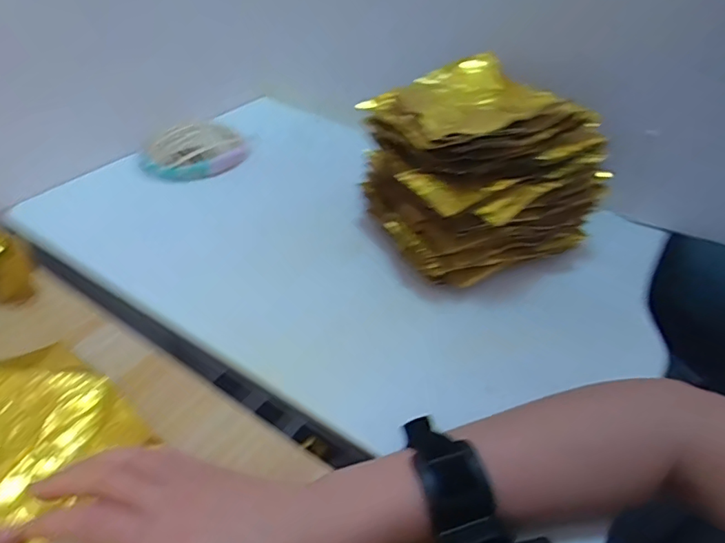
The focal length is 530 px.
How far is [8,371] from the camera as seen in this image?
14.23 inches

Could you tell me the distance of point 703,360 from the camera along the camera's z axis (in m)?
0.679

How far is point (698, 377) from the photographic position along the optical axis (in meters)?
0.699

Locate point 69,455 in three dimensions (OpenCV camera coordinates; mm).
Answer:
(-181, 114, 328)

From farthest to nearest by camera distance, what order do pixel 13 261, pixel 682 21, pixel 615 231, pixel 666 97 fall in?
pixel 615 231, pixel 13 261, pixel 666 97, pixel 682 21

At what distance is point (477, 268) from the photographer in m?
0.448

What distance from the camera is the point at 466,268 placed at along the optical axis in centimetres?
44.0

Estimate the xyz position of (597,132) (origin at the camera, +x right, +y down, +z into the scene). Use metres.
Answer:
(0.201, -0.119, 0.455)

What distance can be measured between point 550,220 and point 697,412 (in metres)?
0.209

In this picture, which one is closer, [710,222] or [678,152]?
[678,152]

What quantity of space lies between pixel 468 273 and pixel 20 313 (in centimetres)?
37.8

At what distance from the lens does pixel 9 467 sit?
1.049 feet

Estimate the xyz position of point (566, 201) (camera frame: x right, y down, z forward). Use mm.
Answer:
(175, -60, 455)

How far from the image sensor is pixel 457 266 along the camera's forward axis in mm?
438

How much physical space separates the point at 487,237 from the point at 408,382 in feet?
0.777

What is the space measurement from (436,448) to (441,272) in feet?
0.568

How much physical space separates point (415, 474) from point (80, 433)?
0.709 ft

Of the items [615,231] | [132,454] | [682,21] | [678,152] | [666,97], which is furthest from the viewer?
[615,231]

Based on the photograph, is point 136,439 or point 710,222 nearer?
point 136,439

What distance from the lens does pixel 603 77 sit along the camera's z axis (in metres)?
0.346

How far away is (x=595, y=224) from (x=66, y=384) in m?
0.497

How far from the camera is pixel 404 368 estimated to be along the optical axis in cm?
60.8

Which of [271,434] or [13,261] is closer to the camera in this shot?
[271,434]
